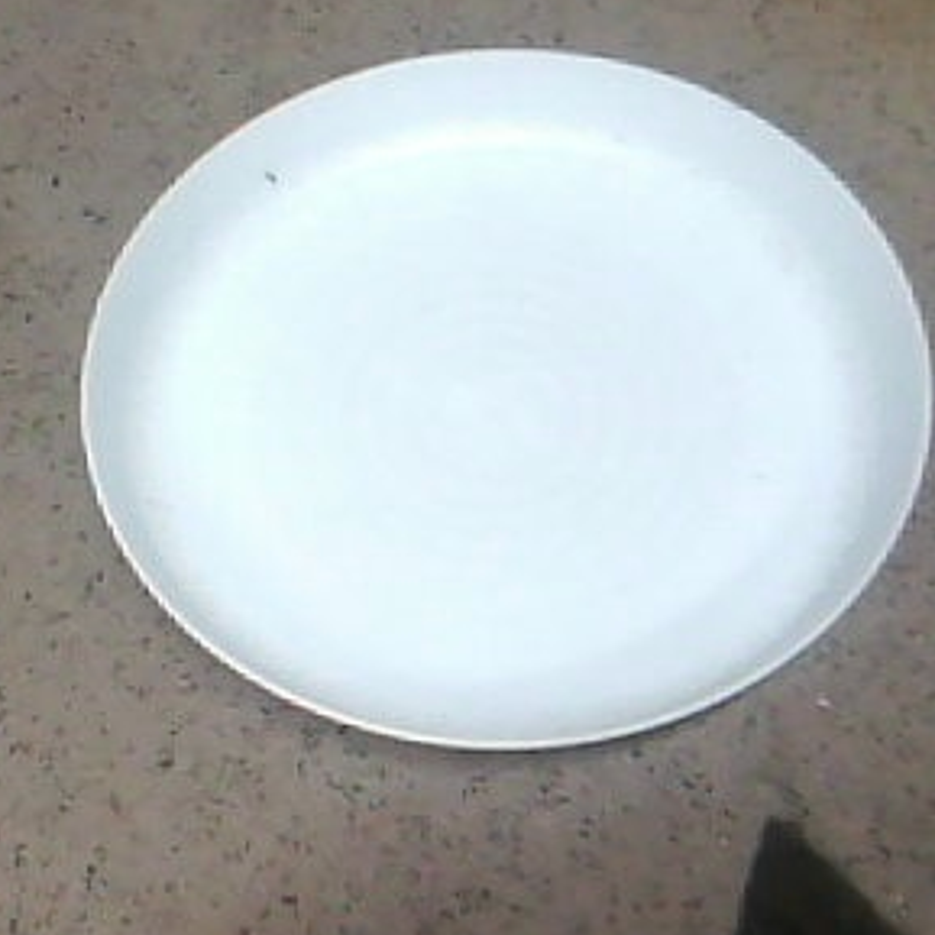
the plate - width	18.2 cm
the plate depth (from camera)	36.5 cm
